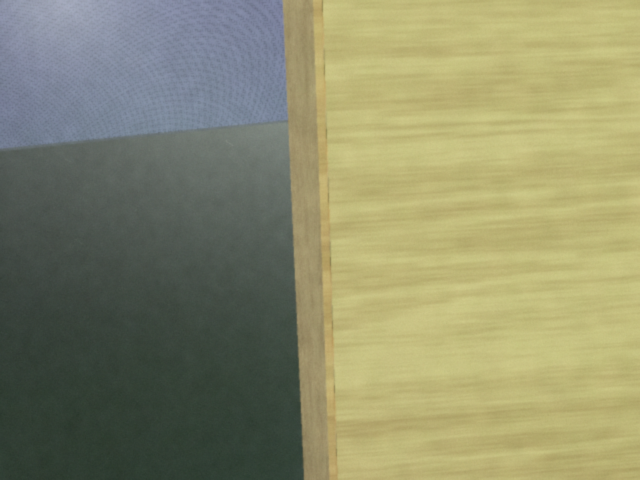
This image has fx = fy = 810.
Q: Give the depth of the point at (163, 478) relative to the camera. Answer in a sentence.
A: The scene depth at the point at (163, 478) is 43.7 inches.
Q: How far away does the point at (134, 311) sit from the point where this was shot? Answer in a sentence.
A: The point at (134, 311) is at a depth of 40.6 inches.
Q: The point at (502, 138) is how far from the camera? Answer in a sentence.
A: The distance between the lens and the point at (502, 138) is 14.6 inches.
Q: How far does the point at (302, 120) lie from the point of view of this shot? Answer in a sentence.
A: The z-distance from the camera to the point at (302, 120) is 17.6 inches.
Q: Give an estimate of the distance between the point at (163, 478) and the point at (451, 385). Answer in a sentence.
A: The straight-line distance between the point at (163, 478) and the point at (451, 385) is 31.5 inches.
